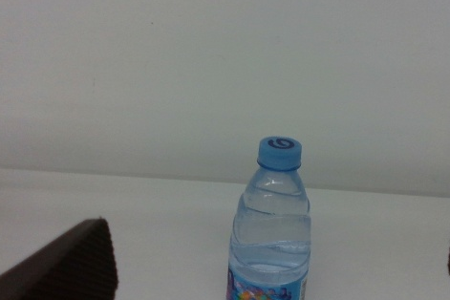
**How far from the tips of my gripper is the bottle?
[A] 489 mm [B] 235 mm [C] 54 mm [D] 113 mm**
[B]

